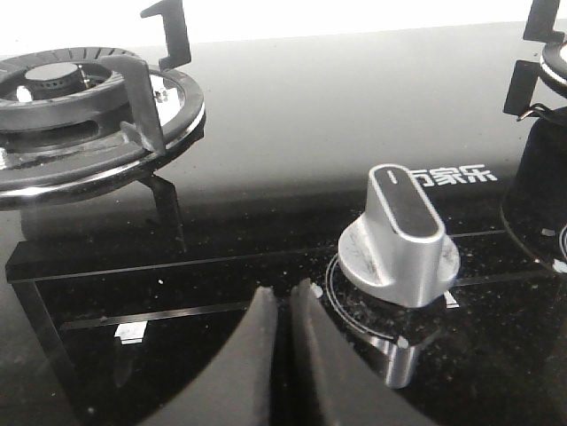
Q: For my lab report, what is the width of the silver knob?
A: Approximately 3.8 centimeters.
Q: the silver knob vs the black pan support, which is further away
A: It would be the black pan support.
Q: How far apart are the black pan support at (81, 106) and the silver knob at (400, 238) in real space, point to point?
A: Roughly 22.7 centimeters.
